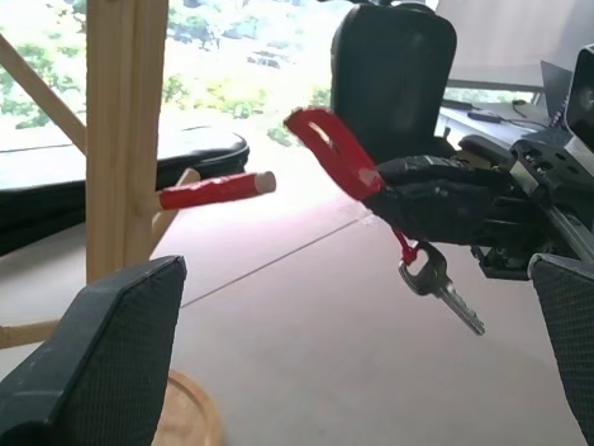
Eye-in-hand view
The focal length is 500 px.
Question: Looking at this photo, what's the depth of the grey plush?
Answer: This photo doesn't show any grey plush.

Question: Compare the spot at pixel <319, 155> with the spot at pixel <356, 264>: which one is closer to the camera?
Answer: The spot at pixel <319, 155>

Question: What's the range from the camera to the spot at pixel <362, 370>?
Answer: Around 40.3 centimeters

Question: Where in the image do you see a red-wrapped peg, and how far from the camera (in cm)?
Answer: <215, 188>, 21.2 centimeters

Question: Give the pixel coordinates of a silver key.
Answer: <448, 294>

